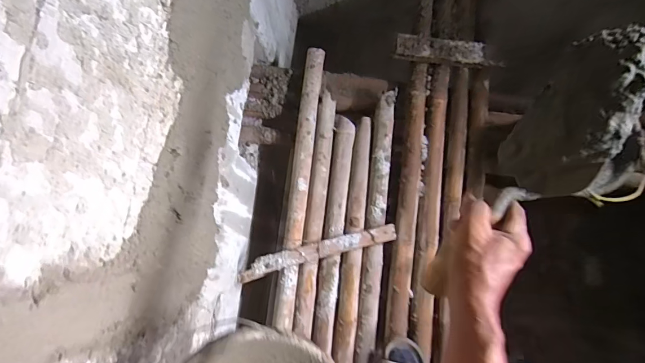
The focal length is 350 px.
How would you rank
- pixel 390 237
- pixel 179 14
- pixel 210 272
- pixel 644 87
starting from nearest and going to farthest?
1. pixel 644 87
2. pixel 179 14
3. pixel 210 272
4. pixel 390 237

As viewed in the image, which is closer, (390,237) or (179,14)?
(179,14)

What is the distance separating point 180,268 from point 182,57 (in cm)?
36.6

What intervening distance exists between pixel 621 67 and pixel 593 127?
5.4 centimetres

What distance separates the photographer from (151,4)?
49.3 cm

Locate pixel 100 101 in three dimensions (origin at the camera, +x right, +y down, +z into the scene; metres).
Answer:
(-0.263, -0.095, 0.418)

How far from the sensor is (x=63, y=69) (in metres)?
0.362

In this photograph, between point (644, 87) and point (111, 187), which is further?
point (111, 187)

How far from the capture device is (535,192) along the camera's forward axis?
1.211 feet

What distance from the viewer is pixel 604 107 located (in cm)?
31.5

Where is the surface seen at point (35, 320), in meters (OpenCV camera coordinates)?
(-0.281, 0.136, 0.346)

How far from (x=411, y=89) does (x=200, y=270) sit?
0.732 meters

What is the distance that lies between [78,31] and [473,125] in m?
0.943

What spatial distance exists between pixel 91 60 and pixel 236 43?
43.2 cm

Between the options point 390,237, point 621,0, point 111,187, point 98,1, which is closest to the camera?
point 98,1

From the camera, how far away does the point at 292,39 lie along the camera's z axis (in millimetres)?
1339

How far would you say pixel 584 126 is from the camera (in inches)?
12.77

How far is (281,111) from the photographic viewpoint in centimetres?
106.4

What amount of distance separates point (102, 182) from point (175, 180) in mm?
155

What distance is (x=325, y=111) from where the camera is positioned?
1005mm

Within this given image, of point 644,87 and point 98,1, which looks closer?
point 644,87

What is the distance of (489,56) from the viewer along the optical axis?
972 millimetres

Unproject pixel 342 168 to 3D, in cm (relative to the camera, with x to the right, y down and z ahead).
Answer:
(5.6, -3.6, 99.3)
